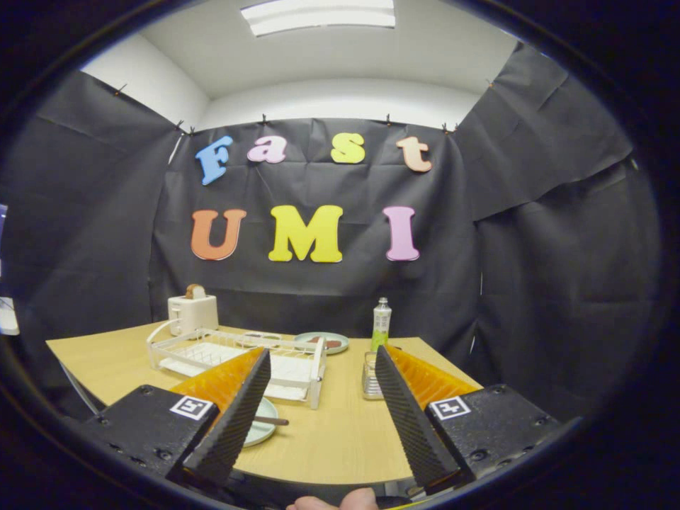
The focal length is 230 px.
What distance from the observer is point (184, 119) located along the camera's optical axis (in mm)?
1077

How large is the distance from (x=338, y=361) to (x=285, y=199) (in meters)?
0.895

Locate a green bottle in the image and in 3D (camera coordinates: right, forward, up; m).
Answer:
(381, 324), at (0.145, 0.744, -0.273)

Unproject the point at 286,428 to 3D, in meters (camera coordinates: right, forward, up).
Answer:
(-0.083, 0.262, -0.331)

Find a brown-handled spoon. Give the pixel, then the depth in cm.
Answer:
(273,421), 26.5 cm

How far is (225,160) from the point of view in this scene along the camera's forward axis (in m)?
1.099

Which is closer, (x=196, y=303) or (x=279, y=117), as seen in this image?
(x=196, y=303)

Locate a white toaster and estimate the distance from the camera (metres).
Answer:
(192, 312), 0.648 metres

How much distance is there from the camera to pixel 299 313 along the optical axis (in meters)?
1.021

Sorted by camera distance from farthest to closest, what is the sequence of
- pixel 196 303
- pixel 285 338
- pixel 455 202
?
pixel 455 202 → pixel 285 338 → pixel 196 303

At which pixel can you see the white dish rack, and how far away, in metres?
(220,354), 0.538 metres

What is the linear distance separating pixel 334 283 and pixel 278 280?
268mm

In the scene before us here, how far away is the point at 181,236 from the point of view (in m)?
1.009

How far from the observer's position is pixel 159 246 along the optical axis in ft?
3.168

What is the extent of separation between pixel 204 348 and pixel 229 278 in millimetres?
521

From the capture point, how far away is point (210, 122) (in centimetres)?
120.4

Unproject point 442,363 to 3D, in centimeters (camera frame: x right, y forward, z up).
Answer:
(30.6, 54.6, -36.0)

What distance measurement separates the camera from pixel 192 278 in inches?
39.11

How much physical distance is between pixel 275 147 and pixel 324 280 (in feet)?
2.982

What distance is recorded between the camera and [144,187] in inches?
34.08

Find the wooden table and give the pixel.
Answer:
[333,432]

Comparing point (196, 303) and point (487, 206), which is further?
point (487, 206)

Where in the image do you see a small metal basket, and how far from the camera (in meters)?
[370, 379], 0.399 meters
